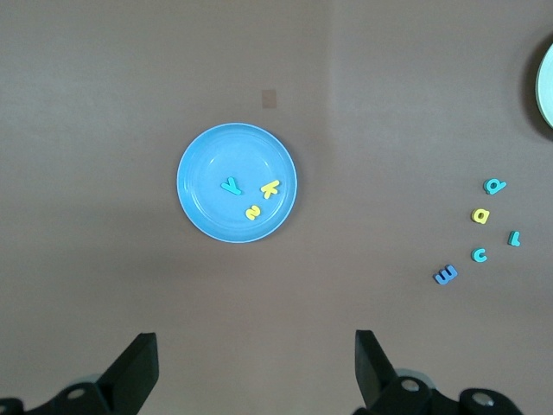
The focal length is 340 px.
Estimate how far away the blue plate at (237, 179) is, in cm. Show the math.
Real span ≈ 19.7 cm
Opposite edges: (210, 128), (263, 236)
Span in the image = √((263 − 210)² + (236 − 128)²) = 120 px
Distance from the camera = focal length × real span ÷ span in the image = 340 × 19.7 ÷ 120 = 55.8 cm
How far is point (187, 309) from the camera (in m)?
0.611
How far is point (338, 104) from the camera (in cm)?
55.6
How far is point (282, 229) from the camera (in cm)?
58.9
